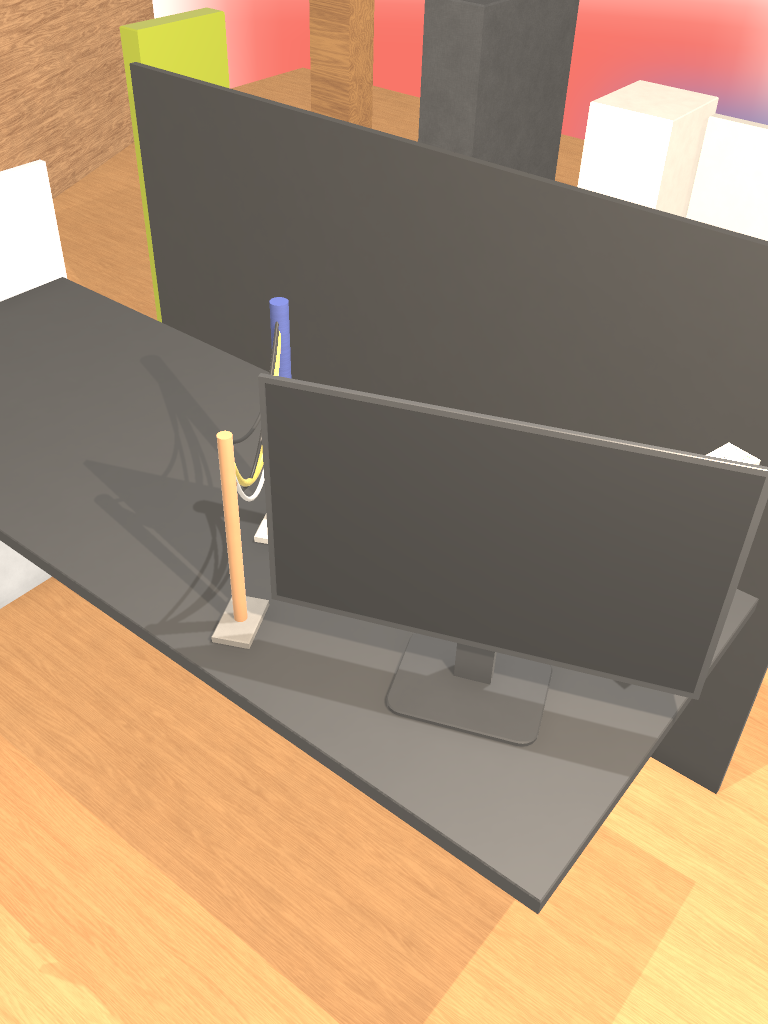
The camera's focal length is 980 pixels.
Q: What depth does the camera see the monitor located at (502,548) at, in centimetres?
A: roughly 126cm
Q: What distance separates point (29,88) from point (661,821), in centimetres?
A: roughly 435cm
Q: Tell me the distance from the camera to point (458,668). Report lengths in centimetres.
A: roughly 143cm
Q: Which sits further from the lens, point (327,517) or point (503,362)?
A: point (503,362)
Q: How far would I have to move to get from the monitor located at (502,548) to point (409,700) in a straight line, in centimetres?
A: roughly 29cm
